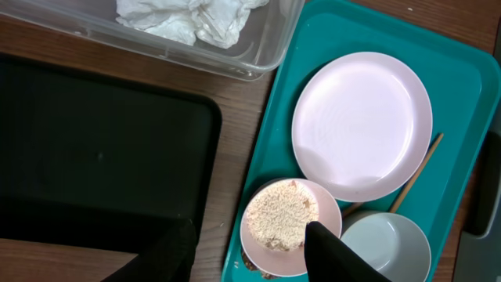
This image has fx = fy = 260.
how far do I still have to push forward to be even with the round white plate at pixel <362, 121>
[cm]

23.8 cm

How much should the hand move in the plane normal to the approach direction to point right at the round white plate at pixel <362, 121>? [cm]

14.6 cm right, then 4.9 cm down

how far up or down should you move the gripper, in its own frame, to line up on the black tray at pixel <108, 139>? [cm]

5.5 cm down

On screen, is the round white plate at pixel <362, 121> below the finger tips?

no

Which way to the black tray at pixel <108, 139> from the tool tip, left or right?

left

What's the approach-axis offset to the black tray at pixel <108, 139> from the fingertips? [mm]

194 mm

